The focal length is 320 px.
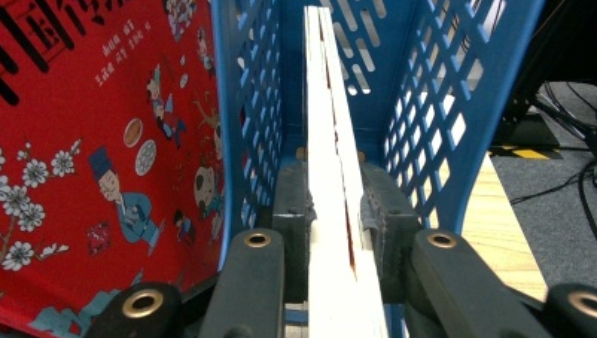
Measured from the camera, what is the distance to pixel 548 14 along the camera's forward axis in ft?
3.02

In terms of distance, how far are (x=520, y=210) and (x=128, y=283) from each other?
3.661 ft

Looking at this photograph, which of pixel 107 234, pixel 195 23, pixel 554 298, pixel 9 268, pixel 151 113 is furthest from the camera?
pixel 195 23

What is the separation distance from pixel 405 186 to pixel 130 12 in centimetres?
15.7

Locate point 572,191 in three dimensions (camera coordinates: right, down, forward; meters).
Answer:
(0.865, 0.070, 1.005)

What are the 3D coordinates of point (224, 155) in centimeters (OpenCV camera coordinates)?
(-2.4, -0.4, 10.6)

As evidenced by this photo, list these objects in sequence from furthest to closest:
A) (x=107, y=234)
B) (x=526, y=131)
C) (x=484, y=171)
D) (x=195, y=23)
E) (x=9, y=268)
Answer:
(x=526, y=131) → (x=484, y=171) → (x=195, y=23) → (x=107, y=234) → (x=9, y=268)

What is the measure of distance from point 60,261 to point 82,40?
6.6 centimetres

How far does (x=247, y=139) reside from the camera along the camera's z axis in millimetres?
132

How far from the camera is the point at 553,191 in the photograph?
39.57 inches

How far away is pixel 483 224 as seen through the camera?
9.17 inches

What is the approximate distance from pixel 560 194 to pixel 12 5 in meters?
1.28

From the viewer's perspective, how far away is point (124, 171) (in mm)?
117

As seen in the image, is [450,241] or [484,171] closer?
[450,241]

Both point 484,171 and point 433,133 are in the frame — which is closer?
point 433,133

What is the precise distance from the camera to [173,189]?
15.0 cm

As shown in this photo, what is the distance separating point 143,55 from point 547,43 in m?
1.20

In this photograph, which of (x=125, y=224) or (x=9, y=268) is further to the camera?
(x=125, y=224)

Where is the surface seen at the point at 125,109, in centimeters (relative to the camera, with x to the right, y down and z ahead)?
(-6.3, -2.2, 11.8)

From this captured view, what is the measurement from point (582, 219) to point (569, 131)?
1.324 ft

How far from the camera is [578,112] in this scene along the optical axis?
4.117 ft

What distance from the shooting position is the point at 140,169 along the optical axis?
0.413 feet

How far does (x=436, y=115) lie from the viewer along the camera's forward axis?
14.3cm
